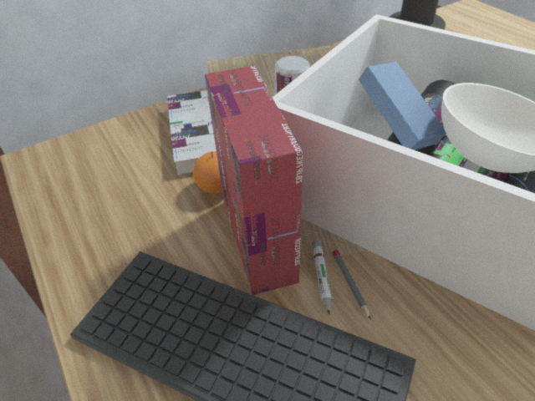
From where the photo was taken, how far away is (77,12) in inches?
32.96

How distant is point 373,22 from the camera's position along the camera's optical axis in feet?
2.220

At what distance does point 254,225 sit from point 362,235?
0.181 metres

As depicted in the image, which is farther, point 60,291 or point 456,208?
point 60,291

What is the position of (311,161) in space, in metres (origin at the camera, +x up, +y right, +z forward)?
(0.048, 0.054, 0.542)

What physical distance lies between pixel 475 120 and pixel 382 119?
214mm

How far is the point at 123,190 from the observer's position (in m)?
0.678

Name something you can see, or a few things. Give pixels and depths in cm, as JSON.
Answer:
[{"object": "marker", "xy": [322, 274], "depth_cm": 54.0}, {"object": "block", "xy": [402, 106], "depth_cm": 54.9}]

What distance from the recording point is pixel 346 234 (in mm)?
587

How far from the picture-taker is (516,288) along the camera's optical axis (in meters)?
0.471

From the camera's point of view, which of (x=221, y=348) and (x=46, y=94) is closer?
(x=221, y=348)

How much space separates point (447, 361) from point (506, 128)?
0.310 meters

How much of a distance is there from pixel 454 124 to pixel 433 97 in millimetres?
140

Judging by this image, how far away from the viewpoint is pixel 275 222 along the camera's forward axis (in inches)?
17.94

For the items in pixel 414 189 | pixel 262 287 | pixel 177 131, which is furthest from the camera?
pixel 177 131

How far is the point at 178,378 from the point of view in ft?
1.491

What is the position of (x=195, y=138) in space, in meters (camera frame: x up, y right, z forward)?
(0.102, -0.118, 0.719)

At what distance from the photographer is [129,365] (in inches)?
18.62
